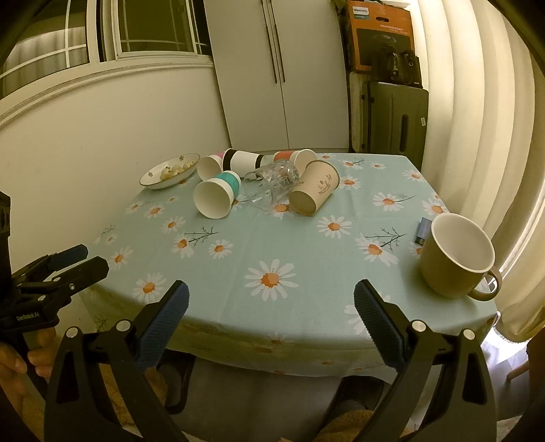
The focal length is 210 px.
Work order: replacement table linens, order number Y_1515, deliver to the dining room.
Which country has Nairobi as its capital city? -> Nairobi is the capital city of Kenya.
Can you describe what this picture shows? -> A table with a daisy-patterned cloth holds several paper cups, a patterned dish and a mug, with black gripper jaws in the foreground and a cabinet, curtains and a suitcase around it.
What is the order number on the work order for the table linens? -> The order number is Y_1515.
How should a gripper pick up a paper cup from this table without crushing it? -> Grip its sides gently.
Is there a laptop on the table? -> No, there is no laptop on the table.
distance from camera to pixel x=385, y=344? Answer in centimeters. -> 6.9 cm
